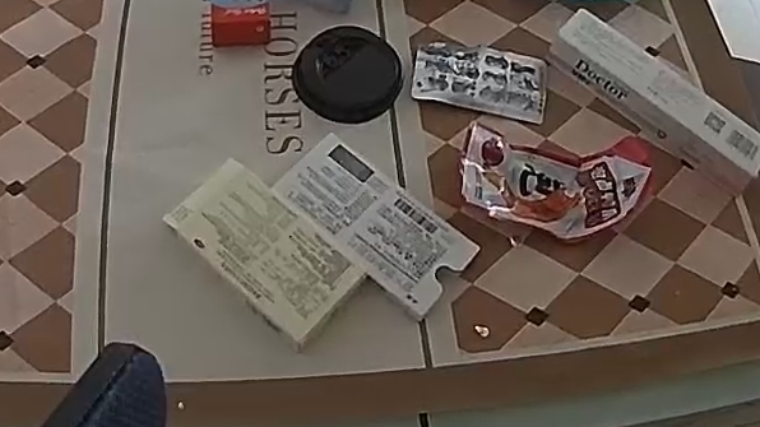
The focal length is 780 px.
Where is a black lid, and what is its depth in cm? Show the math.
Pixel: (347, 74)
Opposite edges: (301, 51), (396, 99)
Apparent size = √((396 − 301)² + (99 − 51)²) = 106 px
True size ≈ 8.7 cm
Depth = focal length × true size / apparent size = 780 × 8.7 / 106 = 64.0 cm
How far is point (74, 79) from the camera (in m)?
0.57
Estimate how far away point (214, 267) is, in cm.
51.4
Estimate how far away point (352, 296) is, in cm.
53.0
